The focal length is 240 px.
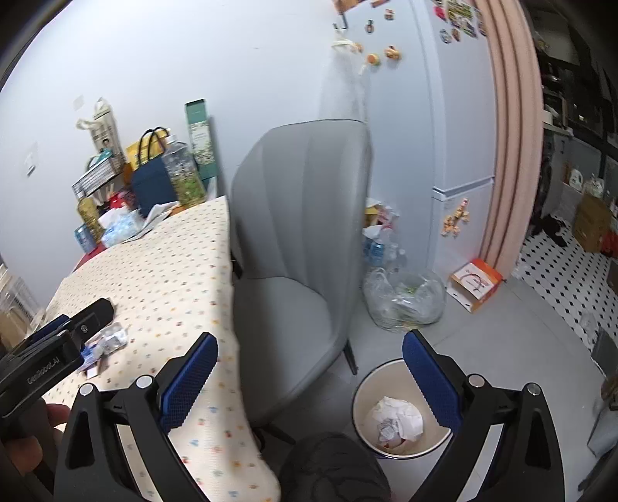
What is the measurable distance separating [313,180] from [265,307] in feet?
1.235

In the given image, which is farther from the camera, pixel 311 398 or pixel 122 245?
pixel 311 398

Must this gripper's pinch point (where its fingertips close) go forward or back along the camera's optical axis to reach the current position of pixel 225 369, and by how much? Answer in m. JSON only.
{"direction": "forward", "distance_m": 0.104}

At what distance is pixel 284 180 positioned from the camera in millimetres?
613

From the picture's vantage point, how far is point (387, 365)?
1.611ft

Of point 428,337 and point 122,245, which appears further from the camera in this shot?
point 428,337

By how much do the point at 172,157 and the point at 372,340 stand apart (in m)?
1.028

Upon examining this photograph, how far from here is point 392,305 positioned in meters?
0.940

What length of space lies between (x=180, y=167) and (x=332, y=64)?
0.847 metres

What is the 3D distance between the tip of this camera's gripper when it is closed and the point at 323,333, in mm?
466

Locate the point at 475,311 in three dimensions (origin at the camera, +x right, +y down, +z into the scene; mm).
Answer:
(834, 233, 958)

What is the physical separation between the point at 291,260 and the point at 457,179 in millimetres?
694

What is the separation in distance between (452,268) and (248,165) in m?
1.026

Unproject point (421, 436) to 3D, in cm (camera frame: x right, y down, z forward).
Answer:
(32.0, 48.8, 48.4)

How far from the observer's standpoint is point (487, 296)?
3.128ft

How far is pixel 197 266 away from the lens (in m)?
0.369

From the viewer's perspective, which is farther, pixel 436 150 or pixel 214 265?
pixel 436 150

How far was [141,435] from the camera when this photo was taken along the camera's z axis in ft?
0.130

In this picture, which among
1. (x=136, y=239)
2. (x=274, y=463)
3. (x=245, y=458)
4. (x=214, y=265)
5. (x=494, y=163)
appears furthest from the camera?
(x=494, y=163)

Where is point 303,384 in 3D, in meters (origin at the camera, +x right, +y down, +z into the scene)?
(-0.011, 0.270, 0.489)

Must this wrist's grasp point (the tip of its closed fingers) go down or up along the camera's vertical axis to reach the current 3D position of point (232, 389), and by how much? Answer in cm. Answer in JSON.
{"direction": "down", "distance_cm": 9.8}

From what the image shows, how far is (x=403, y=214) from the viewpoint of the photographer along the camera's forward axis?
1031 millimetres

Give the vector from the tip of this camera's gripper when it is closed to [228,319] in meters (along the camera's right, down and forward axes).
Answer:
(-0.110, 0.037, 0.174)

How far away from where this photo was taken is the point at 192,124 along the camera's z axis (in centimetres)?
75.9

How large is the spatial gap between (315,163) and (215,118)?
65.5cm

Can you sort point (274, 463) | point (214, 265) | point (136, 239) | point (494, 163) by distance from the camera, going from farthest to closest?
point (494, 163), point (274, 463), point (136, 239), point (214, 265)

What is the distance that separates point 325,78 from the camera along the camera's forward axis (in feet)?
2.805
